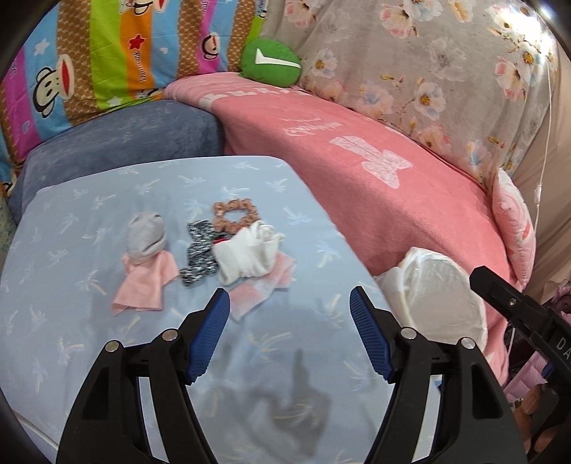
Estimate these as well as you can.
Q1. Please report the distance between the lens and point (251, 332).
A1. The depth is 22.0 cm.

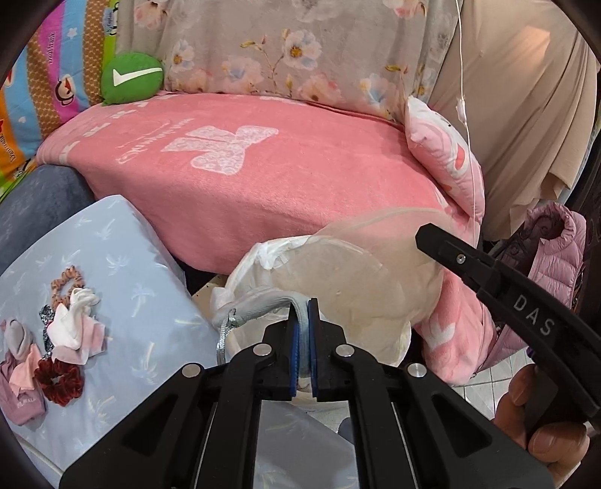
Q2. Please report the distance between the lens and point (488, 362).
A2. The depth is 48.4 cm.

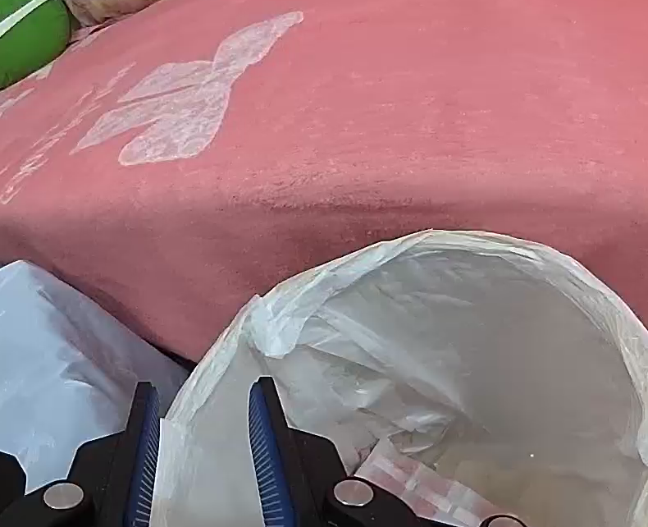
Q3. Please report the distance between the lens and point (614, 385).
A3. The depth is 21.5 cm.

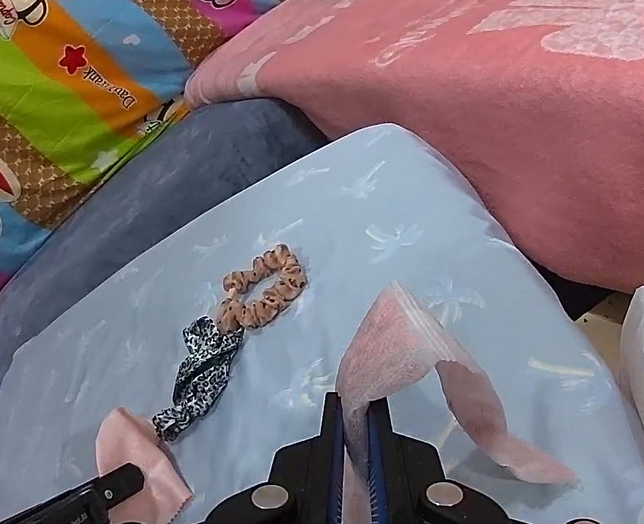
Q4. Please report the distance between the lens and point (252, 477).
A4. The depth is 23.8 cm.

